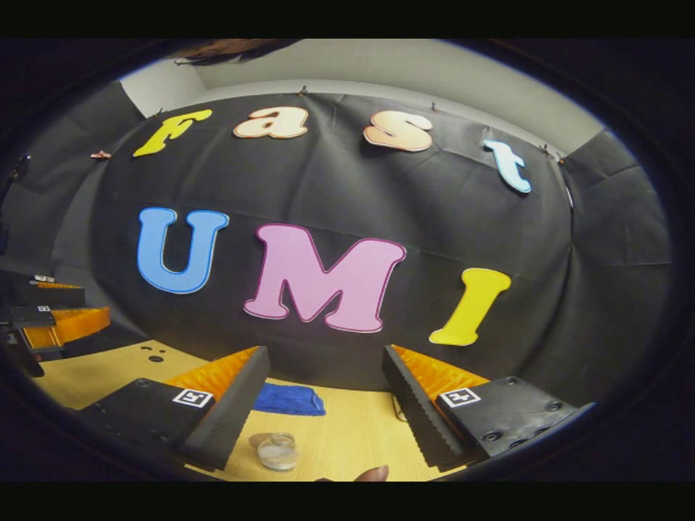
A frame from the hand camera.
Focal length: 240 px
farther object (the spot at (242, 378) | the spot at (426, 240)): spot at (426, 240)
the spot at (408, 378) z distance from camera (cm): 9.9
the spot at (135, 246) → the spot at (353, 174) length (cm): 71.6
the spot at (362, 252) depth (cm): 62.7
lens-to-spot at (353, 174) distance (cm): 63.6
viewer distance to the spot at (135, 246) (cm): 52.2
